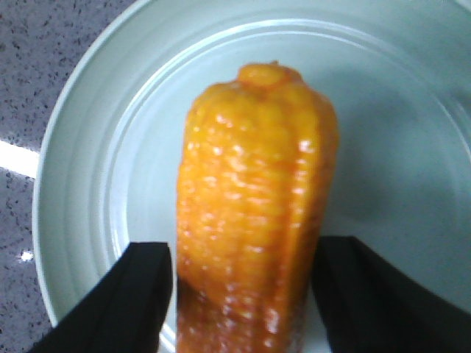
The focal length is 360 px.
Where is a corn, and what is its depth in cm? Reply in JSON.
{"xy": [255, 174], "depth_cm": 9.9}
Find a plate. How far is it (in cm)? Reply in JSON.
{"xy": [390, 60], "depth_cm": 13.6}
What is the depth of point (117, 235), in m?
0.169
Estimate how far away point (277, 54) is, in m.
0.150
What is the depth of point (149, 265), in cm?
9.3
